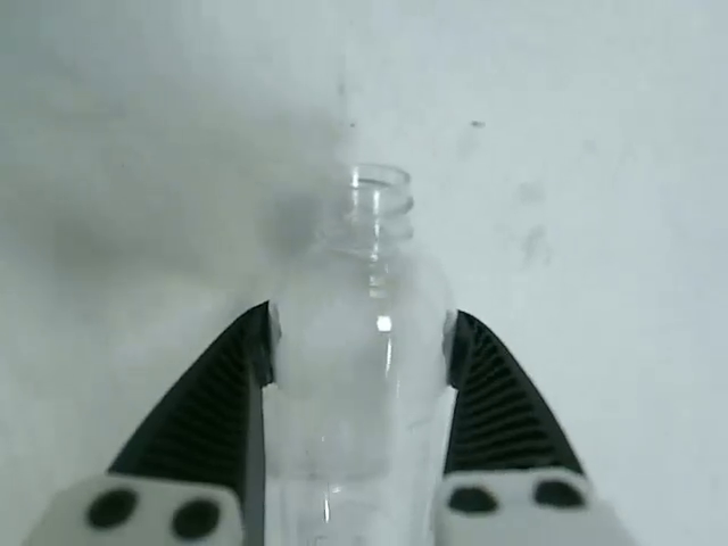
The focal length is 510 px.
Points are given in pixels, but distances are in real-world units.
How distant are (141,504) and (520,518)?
54 millimetres

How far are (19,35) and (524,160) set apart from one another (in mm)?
127

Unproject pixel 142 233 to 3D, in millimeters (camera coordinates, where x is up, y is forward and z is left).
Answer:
(11, 140, 63)

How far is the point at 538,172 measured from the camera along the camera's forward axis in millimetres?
136

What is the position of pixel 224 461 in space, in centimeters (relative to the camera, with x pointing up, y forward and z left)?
(-3.2, 8.8, 2.6)

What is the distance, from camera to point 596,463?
0.169m

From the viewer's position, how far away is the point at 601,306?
5.95 inches

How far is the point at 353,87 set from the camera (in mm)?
127

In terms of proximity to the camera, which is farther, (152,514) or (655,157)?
(655,157)

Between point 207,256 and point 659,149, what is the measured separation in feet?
0.408

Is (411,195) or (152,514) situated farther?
(411,195)

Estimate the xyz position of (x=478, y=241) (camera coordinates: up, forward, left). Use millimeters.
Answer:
(9, 142, -28)

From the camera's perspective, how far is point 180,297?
0.482 ft

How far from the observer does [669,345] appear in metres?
0.157

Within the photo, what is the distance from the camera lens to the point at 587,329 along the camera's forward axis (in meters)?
0.153

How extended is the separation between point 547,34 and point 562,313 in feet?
0.248

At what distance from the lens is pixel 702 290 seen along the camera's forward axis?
0.498 feet

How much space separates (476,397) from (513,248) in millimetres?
53

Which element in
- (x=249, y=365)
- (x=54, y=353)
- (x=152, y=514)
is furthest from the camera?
(x=54, y=353)

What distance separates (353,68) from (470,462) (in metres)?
0.093

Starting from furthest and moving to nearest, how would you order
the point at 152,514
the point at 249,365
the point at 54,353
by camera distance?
1. the point at 54,353
2. the point at 249,365
3. the point at 152,514

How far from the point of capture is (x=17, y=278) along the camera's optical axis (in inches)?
5.66

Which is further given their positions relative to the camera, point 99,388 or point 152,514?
point 99,388
